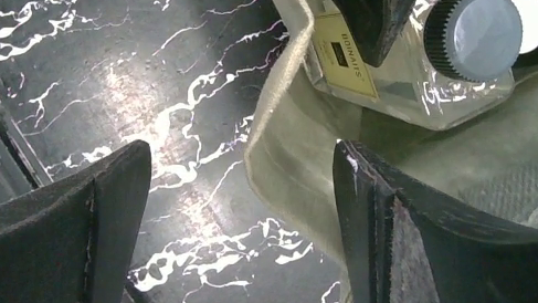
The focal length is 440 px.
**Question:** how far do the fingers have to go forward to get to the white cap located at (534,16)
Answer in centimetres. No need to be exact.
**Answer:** 8

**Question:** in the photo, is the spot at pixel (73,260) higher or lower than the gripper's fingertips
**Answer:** Lower

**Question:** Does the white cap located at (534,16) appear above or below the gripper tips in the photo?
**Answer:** Above

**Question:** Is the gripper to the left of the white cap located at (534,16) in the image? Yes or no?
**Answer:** Yes

